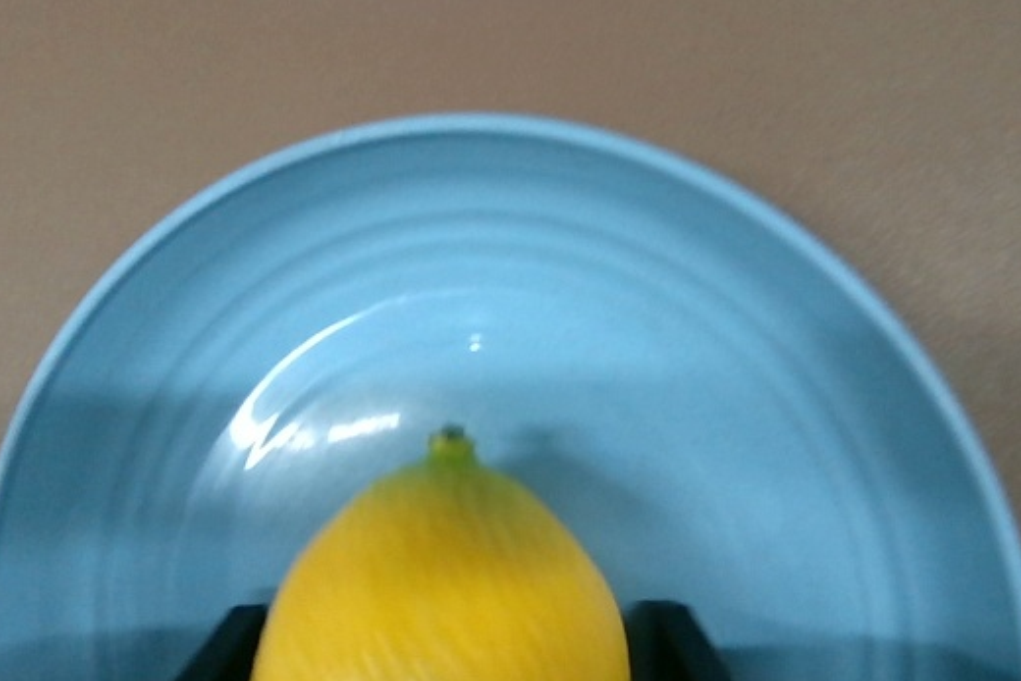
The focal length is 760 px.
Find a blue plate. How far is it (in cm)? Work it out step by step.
Position in the image: (564, 291)
Endpoints: (11, 430), (984, 456)
Span in the image = √((984 − 11)² + (456 − 430)²) = 973 px
True span ≈ 17.7 cm
Depth = focal length × true span / span in the image = 760 × 17.7 / 973 = 13.8 cm
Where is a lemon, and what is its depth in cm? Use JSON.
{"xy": [442, 664], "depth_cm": 10.5}
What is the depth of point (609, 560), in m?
0.148
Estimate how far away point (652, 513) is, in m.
0.146
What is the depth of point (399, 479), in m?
0.130
